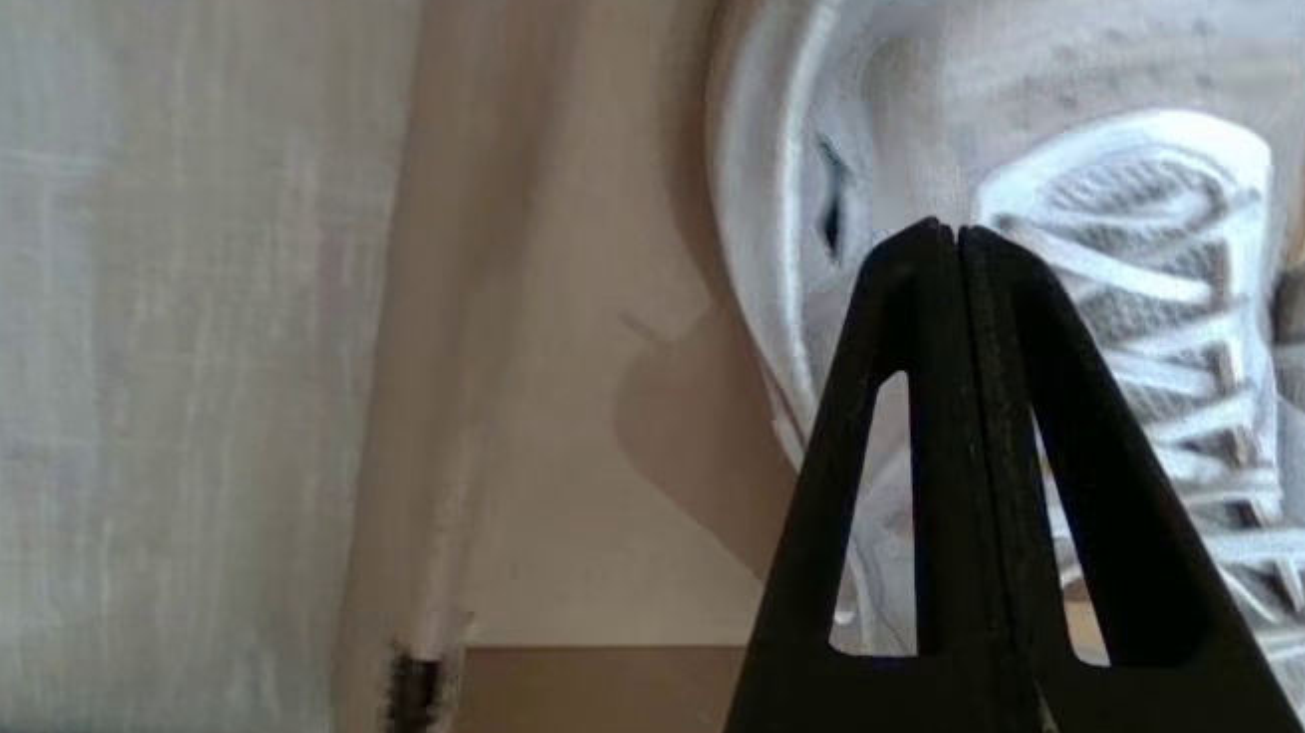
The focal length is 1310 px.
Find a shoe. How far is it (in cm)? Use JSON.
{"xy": [1031, 26], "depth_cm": 17.4}
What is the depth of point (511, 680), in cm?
34.8
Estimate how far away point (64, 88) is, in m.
0.24
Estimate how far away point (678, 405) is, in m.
0.32
